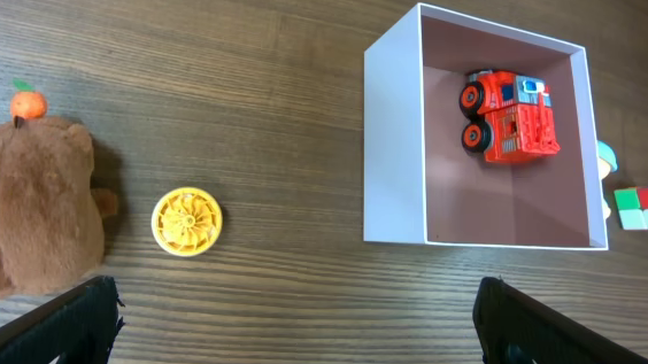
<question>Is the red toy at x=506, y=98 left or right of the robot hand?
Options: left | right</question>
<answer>right</answer>
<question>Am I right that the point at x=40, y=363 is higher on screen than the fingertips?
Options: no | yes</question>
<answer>no</answer>
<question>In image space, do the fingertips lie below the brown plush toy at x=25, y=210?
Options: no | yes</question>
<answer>yes</answer>
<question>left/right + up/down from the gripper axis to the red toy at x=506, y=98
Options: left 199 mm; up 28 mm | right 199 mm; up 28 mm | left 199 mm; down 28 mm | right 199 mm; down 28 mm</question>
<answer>right 199 mm; down 28 mm</answer>
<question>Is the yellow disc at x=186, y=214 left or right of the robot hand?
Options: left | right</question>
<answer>left</answer>
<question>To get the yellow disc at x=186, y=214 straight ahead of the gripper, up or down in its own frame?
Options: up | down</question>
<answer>down</answer>
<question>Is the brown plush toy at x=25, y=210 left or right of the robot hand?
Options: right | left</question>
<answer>left</answer>
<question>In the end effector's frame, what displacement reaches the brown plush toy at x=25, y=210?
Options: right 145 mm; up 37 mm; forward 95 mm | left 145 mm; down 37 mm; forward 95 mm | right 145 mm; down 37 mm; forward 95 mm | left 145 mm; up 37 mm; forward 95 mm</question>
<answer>left 145 mm; down 37 mm; forward 95 mm</answer>
